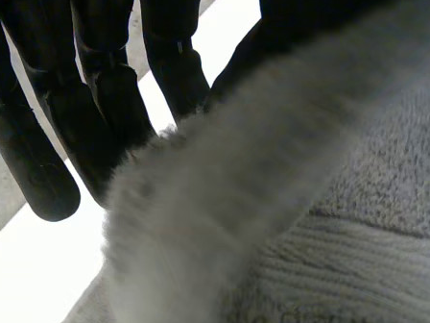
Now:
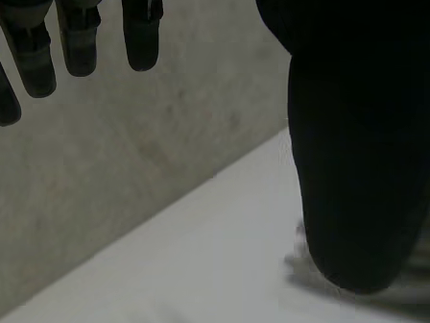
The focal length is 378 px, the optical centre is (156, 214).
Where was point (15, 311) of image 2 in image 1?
out of view
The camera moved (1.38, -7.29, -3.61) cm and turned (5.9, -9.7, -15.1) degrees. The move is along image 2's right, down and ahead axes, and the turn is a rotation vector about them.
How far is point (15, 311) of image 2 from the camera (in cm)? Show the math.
Same point in image 1: out of view, so can't triangulate
Estimated depth ≈ 62.8 cm
